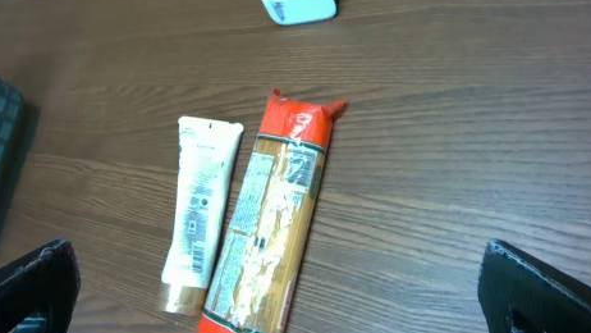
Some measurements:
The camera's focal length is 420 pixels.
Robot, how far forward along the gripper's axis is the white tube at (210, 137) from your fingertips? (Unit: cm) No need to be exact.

~34 centimetres

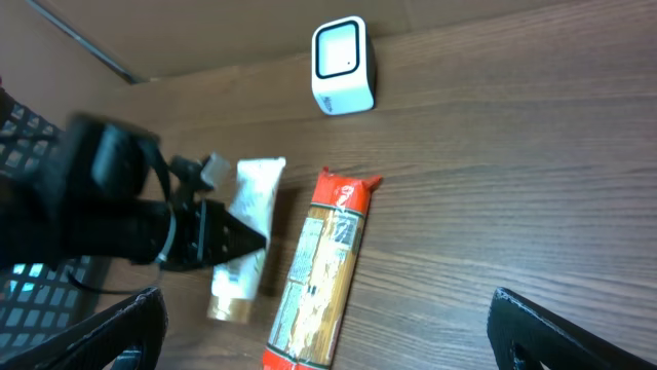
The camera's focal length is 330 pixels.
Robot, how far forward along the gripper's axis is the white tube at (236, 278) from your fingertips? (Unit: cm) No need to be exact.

~25 centimetres

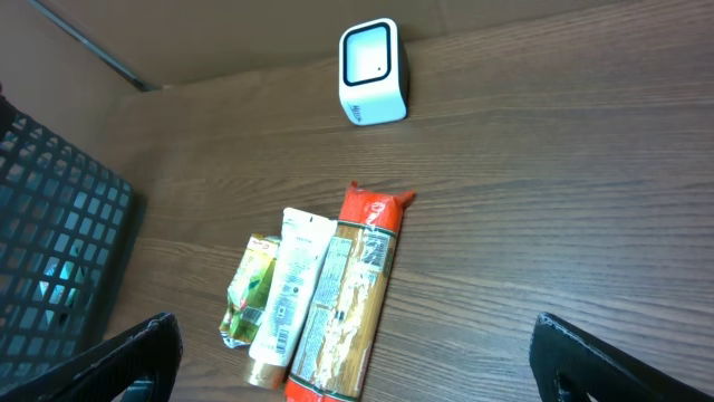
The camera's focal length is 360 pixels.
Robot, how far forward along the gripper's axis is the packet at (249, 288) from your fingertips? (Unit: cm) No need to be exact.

~29 centimetres

